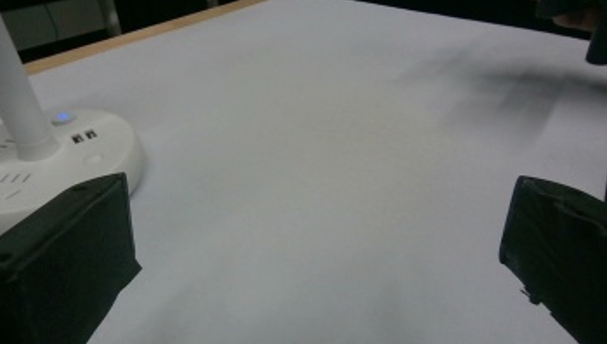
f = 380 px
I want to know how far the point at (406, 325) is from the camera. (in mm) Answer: 180 millimeters
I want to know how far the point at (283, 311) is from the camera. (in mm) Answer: 182 millimeters
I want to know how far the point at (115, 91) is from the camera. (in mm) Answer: 361 millimeters
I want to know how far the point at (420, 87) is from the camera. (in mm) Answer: 385 millimeters
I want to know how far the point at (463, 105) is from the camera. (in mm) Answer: 358 millimeters
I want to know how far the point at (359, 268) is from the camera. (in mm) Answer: 205 millimeters
